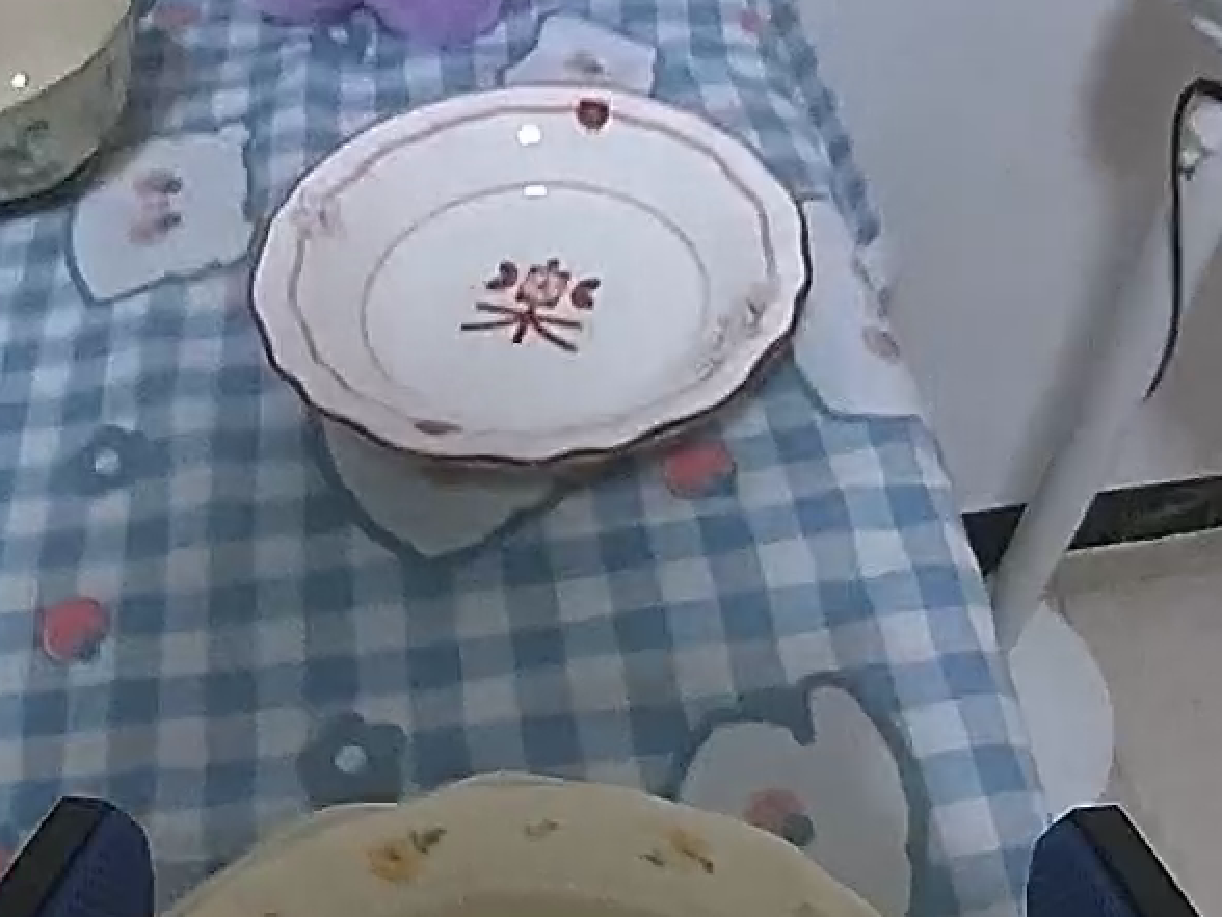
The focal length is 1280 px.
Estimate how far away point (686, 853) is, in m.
0.271
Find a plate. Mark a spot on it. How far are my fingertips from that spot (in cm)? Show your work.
Where the fingertips would meet: pixel (598, 829), depth ≈ 12.9 cm
Plate: pixel (510, 275), depth ≈ 43.5 cm
Ahead = object depth - fingertip depth = 43.5 - 12.9 = 30.6 cm
Right of the fingertips ≈ -2.7 cm
Down from the fingertips ≈ -10.5 cm
Total distance = √(ahead² + right² + down²) = √(30.6² + (-2.7)² + (-10.5)²) = 32.5 cm
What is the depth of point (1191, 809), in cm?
105.4
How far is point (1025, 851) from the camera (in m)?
0.308
